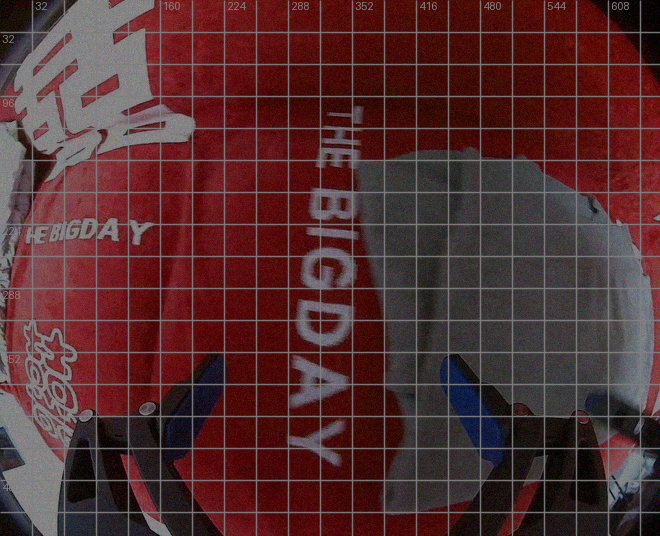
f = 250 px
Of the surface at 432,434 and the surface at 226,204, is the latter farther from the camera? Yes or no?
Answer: yes
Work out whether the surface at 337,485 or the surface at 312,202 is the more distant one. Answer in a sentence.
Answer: In this photo, of the surface at 337,485 and the surface at 312,202, the more distant one is the surface at 312,202.
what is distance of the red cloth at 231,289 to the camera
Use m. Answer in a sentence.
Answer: The red cloth at 231,289 lies at roughly 0.173 m from the camera.
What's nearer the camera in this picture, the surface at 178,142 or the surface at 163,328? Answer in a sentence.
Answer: In this photo, of the surface at 178,142 and the surface at 163,328, the one closer to the camera is the surface at 163,328.
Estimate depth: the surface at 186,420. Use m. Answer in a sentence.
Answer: The z-distance from the camera to the surface at 186,420 is 0.066 m.
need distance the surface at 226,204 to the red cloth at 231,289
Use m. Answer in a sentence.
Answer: In the real scene, the surface at 226,204 and the red cloth at 231,289 are separated by 0.074 m, point to point.
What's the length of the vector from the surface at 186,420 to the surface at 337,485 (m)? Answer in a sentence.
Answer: The distance of the surface at 186,420 from the surface at 337,485 is about 0.122 m.
